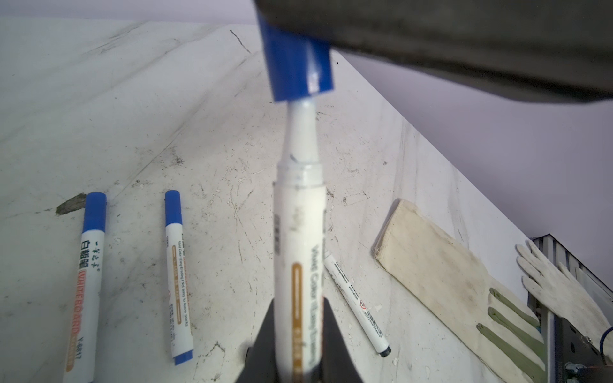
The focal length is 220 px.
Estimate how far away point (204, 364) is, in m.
0.17
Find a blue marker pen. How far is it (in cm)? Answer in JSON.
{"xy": [182, 341], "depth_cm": 15.9}
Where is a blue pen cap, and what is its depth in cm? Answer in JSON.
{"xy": [173, 197], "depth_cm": 21.1}
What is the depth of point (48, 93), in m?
0.23
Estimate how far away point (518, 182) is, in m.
0.47
